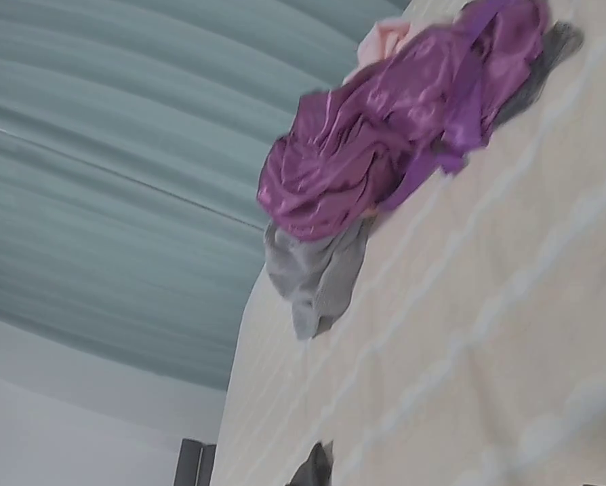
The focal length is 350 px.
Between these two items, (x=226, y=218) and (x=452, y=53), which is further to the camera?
(x=226, y=218)

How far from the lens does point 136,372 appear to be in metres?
2.654

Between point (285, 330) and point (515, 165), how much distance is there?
55.1 cm

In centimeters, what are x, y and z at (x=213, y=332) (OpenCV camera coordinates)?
(-62.5, 57.8, 238.7)

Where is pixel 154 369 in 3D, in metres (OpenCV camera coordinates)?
(-1.210, 0.930, 2.677)

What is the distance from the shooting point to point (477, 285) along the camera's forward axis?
0.193 metres

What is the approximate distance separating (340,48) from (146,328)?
6.769 ft

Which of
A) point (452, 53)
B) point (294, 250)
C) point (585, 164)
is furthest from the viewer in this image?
point (294, 250)

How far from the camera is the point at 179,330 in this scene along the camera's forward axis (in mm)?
2387

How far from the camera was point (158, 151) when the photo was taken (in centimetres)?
170.0

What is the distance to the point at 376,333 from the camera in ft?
0.985

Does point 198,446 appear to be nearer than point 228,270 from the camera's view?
No

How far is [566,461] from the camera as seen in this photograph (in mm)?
91

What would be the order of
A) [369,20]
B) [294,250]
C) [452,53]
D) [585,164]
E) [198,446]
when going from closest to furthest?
[585,164], [452,53], [294,250], [369,20], [198,446]

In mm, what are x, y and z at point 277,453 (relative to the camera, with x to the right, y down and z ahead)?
(-50, 293, 454)

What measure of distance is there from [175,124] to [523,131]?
1.653 metres

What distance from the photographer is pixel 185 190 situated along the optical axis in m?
1.807

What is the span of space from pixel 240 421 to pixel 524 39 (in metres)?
0.934

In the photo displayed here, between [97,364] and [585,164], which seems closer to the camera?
[585,164]

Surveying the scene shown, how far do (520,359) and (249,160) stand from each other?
5.432 ft

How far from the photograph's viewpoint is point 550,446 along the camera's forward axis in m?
0.102

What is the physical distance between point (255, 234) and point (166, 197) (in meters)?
0.493

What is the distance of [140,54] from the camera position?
1.455 meters
